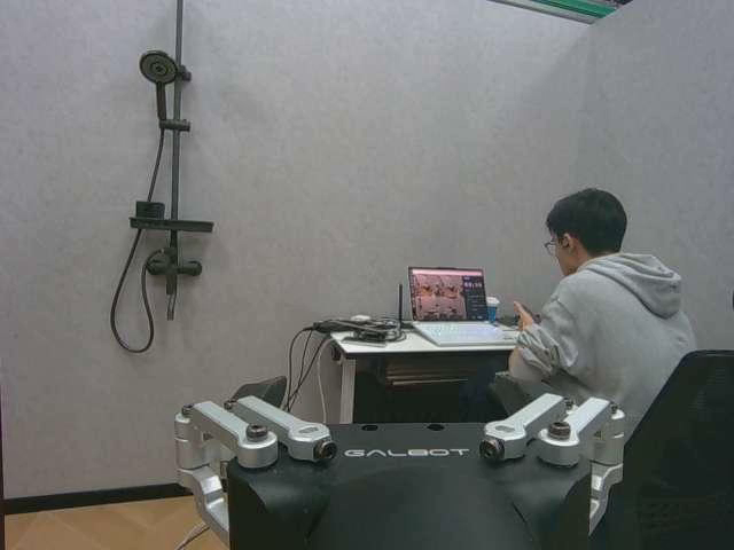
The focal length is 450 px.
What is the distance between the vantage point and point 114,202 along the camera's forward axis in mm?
1637

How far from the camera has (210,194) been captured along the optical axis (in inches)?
68.07

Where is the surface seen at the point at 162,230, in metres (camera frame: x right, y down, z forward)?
(-0.773, -0.190, 1.689)

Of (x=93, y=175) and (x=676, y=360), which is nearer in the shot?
(x=676, y=360)

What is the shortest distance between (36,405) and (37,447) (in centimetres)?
16.3

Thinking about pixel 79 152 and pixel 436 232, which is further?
pixel 436 232

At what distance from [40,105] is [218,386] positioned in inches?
46.72

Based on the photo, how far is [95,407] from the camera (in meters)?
1.698

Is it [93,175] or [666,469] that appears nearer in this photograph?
[666,469]

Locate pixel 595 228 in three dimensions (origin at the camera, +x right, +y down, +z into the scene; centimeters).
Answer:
(60.3, -14.1, 119.3)

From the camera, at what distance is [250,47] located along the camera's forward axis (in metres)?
1.708

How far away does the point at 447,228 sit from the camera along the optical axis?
2036mm

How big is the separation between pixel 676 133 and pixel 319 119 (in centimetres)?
136.9

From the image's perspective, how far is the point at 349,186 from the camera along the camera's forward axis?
188.2cm

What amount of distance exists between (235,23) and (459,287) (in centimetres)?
133.5

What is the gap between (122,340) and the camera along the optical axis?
66.75 inches

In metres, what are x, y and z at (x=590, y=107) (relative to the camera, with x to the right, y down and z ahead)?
(1.043, -0.822, 2.110)

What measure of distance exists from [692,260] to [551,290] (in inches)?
26.42

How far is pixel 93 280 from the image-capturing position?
5.400 ft

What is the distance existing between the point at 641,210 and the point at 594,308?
1030 millimetres

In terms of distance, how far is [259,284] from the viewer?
1.823 m

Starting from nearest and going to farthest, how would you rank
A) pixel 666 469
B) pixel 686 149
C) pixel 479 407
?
pixel 666 469
pixel 479 407
pixel 686 149

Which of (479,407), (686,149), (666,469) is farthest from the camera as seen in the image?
(686,149)
